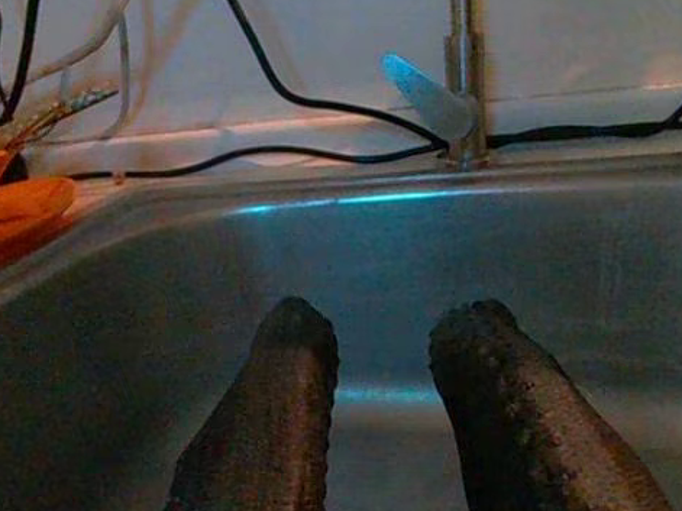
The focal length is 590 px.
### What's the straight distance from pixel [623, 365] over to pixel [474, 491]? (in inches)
13.8 in

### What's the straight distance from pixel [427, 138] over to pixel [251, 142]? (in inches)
5.8 in

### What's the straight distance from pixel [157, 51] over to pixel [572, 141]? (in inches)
12.9 in

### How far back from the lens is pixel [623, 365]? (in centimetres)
37.9 cm

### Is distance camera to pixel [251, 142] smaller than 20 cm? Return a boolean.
False

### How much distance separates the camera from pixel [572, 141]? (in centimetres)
42.3 cm

